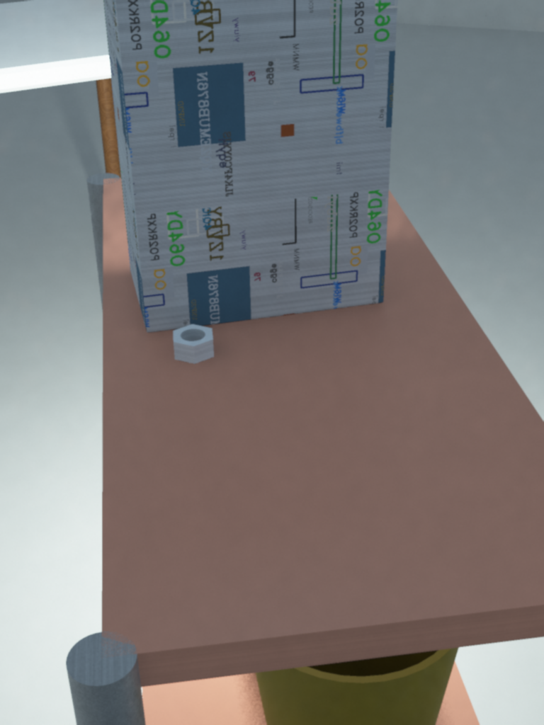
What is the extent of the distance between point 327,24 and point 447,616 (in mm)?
222

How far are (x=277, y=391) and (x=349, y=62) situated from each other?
13.0 cm

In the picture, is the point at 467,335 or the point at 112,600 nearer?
the point at 112,600

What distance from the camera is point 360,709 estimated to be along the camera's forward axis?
371mm

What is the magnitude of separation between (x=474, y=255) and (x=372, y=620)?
5.323 feet

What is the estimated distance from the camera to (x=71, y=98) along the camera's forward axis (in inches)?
108.42

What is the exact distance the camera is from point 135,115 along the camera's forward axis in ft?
1.233

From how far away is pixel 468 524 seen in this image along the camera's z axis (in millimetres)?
316

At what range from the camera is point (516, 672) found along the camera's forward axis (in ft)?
3.288

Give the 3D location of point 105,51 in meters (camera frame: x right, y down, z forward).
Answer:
(-0.224, -0.419, 1.337)

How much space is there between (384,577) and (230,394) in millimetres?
112

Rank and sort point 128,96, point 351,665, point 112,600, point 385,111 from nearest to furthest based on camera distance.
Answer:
point 112,600 → point 128,96 → point 385,111 → point 351,665

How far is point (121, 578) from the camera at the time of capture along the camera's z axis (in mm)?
297

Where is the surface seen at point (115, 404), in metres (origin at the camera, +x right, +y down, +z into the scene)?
(-0.059, 0.016, 0.378)

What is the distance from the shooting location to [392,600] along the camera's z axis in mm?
288

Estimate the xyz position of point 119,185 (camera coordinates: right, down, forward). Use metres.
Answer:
(-0.088, -0.102, 0.574)

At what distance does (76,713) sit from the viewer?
27.5cm

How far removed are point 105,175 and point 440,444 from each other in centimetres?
31.6

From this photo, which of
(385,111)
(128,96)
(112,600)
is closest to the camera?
(112,600)

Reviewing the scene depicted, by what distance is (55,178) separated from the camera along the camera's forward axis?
2.223 metres

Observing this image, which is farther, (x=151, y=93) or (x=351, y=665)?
(x=351, y=665)

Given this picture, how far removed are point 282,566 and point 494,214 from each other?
1.796 metres
